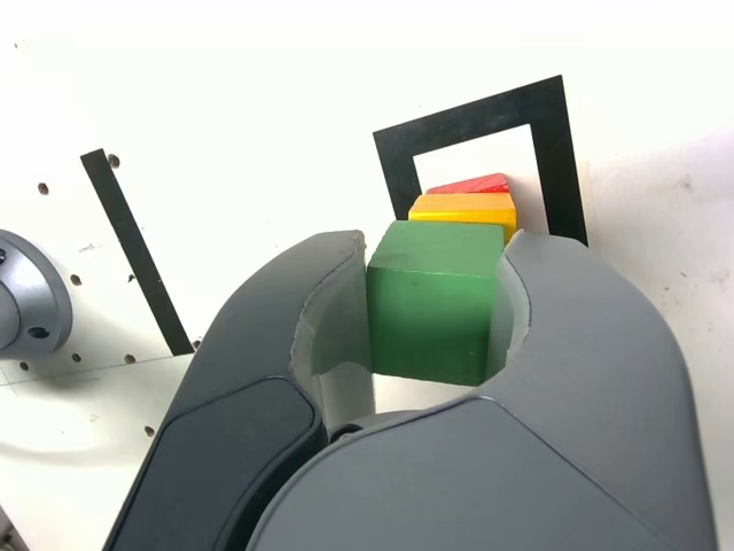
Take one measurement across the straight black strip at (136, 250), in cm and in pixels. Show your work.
Actual size ~ 14.9 cm
Endpoints: (91, 153), (184, 354)
Size in pixels = sqrt((184 - 91)**2 + (354 - 153)**2) = 221 px
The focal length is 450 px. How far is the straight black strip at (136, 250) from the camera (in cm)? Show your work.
Distance from the camera = focal length * actual size / size in pixels = 450 * 14.9 / 221 = 30.3 cm
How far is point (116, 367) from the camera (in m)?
0.346
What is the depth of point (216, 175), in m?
0.272
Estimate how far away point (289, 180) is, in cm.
26.3
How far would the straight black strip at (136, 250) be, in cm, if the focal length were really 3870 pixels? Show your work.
Distance from the camera = focal length * actual size / size in pixels = 3870 * 14.9 / 221 = 260.9 cm
